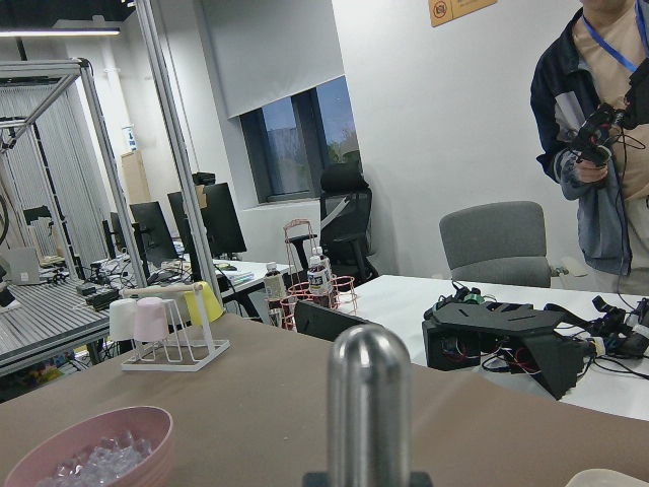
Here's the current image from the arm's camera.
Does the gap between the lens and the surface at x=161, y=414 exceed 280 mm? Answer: yes
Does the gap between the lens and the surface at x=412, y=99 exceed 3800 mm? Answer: no
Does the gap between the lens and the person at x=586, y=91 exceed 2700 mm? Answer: no
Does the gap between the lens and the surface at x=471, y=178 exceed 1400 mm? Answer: yes
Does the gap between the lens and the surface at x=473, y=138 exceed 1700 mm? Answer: yes
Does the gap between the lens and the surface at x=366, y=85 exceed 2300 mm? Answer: yes
